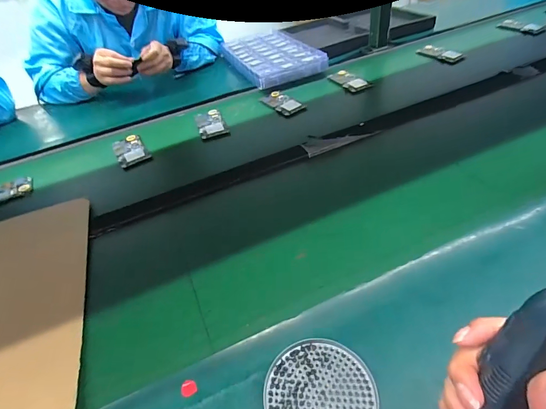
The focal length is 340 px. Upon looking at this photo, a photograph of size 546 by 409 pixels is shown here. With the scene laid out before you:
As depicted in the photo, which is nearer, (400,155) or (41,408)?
(41,408)

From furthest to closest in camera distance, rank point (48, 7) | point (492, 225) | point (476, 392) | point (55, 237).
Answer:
point (48, 7) > point (55, 237) > point (492, 225) > point (476, 392)

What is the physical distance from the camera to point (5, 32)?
170.1 cm

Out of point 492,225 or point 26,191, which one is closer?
point 492,225

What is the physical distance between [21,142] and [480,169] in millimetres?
1075

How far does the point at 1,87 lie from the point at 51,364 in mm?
776

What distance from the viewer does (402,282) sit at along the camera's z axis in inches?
16.90

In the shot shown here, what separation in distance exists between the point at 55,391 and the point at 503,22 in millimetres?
1462

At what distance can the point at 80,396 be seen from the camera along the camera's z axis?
39.1 centimetres

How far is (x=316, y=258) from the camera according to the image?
1.675 ft

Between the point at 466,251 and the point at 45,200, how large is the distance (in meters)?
0.779

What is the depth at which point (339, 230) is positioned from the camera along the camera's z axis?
537mm

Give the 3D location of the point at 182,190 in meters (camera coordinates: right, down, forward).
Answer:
(-0.171, -0.026, 0.636)

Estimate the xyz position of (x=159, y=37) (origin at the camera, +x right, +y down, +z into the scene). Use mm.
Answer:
(-356, -525, 1060)

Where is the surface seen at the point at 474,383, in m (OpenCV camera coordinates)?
(0.136, 0.121, 0.229)

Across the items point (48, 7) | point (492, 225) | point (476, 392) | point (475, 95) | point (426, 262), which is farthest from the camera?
point (48, 7)

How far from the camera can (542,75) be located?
2.541 ft

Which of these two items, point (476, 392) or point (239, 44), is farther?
point (239, 44)

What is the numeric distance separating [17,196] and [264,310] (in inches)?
22.92

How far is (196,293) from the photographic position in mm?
475

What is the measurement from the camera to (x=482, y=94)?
2.539ft

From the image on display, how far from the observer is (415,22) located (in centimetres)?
110.4

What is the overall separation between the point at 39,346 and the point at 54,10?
2.868 ft
